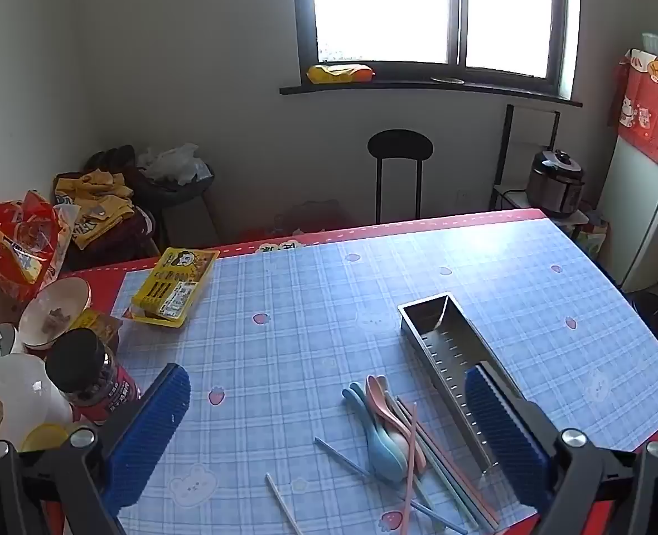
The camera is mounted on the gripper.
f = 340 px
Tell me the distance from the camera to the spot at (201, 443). 39.3 cm.
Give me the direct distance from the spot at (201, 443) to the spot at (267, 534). 15.3 cm.
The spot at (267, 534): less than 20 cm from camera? No.
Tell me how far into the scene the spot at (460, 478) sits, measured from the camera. 33.8 cm.
